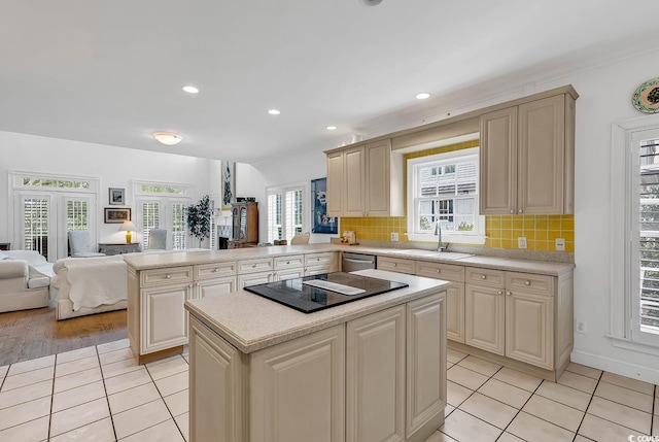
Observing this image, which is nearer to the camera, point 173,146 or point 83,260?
point 83,260

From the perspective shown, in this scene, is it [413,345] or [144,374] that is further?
[144,374]

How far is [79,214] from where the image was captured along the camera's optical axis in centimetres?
799

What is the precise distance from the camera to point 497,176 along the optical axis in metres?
3.01

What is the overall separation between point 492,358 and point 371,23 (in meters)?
2.95

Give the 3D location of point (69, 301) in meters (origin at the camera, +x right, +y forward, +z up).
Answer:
(-3.39, 4.14, -1.05)

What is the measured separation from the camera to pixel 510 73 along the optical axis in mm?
2863

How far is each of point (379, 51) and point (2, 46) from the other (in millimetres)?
2805

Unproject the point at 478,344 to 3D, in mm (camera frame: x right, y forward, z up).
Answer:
(1372, 2924, -1139)

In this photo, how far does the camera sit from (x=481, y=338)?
2.90 metres

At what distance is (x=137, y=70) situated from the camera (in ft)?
9.04

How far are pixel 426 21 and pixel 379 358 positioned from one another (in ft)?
6.88

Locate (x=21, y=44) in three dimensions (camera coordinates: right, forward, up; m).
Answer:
(-2.26, 2.32, 1.29)

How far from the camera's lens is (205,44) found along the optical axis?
93.3 inches

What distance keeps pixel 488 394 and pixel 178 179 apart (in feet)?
31.4

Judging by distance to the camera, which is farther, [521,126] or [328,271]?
[328,271]

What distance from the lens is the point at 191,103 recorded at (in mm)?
3561

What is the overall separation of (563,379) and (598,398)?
27 cm

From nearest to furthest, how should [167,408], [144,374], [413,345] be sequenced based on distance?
1. [413,345]
2. [167,408]
3. [144,374]

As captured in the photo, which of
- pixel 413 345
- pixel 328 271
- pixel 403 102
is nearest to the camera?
pixel 413 345

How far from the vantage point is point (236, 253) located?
3.65 metres

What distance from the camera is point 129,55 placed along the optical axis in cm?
250

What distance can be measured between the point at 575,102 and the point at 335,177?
2.90m
